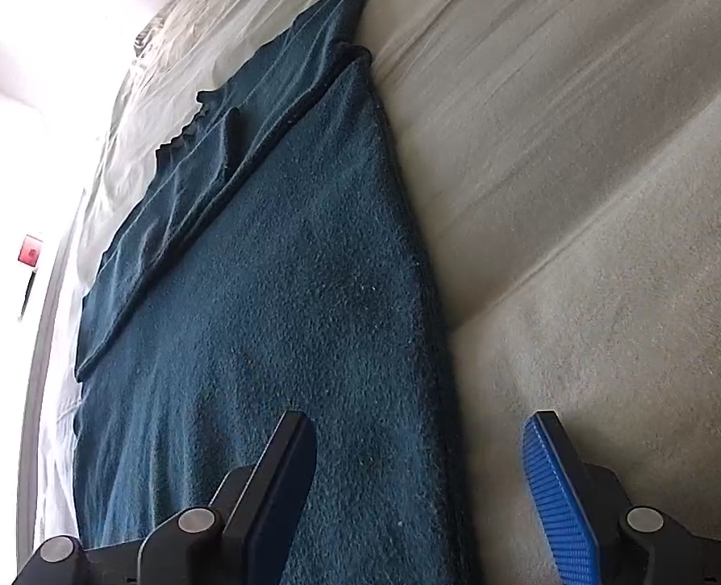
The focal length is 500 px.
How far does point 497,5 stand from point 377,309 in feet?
0.584

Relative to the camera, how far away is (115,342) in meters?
0.509

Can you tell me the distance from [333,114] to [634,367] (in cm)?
25.6

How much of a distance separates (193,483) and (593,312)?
24.8cm

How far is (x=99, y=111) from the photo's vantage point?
7.229ft

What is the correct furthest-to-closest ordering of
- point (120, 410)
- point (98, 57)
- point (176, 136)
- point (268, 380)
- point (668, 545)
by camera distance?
1. point (98, 57)
2. point (176, 136)
3. point (120, 410)
4. point (268, 380)
5. point (668, 545)

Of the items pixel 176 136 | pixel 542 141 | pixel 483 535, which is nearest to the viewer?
pixel 483 535

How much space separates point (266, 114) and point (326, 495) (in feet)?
1.065

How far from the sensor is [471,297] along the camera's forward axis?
0.188m

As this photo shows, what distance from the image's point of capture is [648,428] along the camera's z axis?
107 mm

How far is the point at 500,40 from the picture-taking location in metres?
0.224

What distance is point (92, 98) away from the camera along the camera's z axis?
213.0 cm

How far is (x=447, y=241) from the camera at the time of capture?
0.686ft

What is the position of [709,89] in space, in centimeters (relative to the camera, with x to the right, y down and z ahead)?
(11.4, -6.9, 12.6)

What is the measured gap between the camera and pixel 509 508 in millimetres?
131

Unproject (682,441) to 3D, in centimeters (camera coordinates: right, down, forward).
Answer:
(7.7, 3.7, 9.9)

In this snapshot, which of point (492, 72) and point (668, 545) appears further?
point (492, 72)

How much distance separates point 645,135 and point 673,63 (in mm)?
34

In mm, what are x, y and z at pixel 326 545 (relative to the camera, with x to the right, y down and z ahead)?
(-16, 101, 181)

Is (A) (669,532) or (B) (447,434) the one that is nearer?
(A) (669,532)

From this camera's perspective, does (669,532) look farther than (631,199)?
No

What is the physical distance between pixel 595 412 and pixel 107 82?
2.593m

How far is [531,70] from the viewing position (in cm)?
20.1
